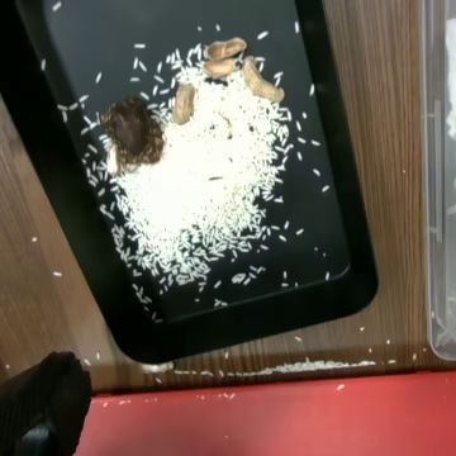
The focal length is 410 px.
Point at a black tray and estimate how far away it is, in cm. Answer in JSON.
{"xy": [85, 36], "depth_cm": 25.7}
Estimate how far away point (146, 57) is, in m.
0.263
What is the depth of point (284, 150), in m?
0.286
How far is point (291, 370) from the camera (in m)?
0.350
